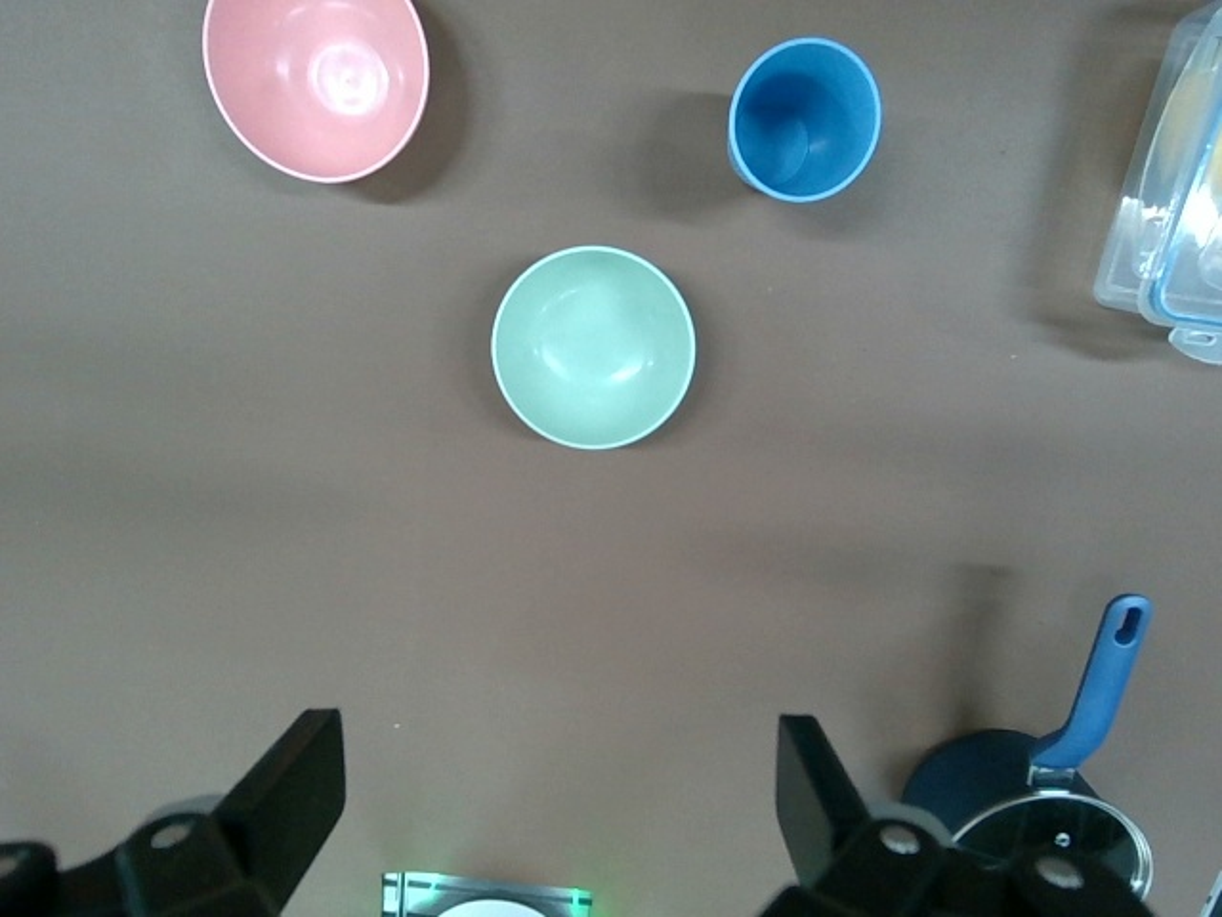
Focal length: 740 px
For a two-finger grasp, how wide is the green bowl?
13.6 centimetres.

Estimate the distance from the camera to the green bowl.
53.7 centimetres.

